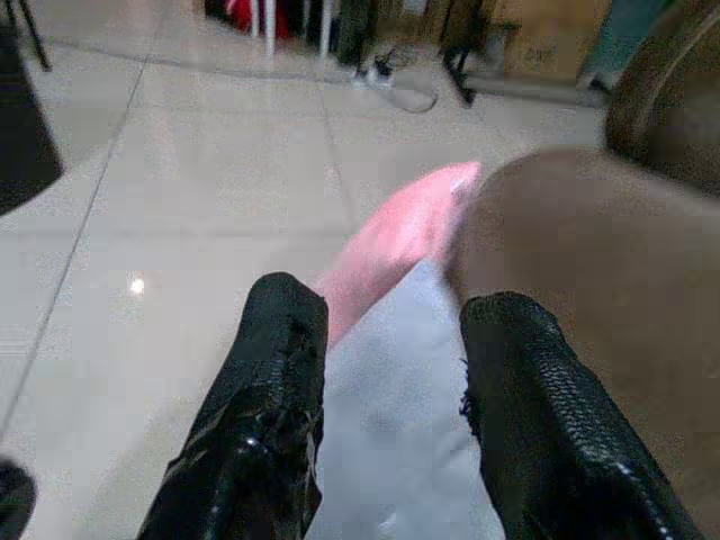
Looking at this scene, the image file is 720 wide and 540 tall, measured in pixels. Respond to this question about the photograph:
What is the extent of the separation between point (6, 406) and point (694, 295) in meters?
0.887

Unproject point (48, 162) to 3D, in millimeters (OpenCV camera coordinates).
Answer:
(-693, -228, 1006)

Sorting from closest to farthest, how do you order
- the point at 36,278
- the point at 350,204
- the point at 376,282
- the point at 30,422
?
the point at 376,282
the point at 30,422
the point at 36,278
the point at 350,204

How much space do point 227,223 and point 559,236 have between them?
28.98 inches

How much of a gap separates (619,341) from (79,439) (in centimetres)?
70.3

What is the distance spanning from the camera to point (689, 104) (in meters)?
0.539

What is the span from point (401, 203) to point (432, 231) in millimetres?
77

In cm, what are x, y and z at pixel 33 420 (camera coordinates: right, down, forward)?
(-48.2, 22.7, 66.7)

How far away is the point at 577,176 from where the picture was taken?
0.551m

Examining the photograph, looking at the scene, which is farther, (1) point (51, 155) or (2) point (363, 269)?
(1) point (51, 155)

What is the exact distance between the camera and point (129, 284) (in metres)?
0.859

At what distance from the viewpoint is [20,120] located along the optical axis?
0.915 meters

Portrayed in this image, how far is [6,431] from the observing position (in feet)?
2.140

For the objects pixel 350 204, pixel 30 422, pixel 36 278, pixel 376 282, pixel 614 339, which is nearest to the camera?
pixel 614 339

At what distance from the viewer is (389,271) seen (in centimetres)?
46.3

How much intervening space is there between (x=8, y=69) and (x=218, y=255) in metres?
0.526

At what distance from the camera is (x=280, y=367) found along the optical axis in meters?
0.065

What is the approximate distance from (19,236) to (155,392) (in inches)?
18.96

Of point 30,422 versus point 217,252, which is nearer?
point 30,422

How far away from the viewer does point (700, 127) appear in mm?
544

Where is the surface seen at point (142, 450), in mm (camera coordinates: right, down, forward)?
(-314, 265, 649)

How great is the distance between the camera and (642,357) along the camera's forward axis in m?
0.351

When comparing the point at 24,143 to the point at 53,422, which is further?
the point at 24,143
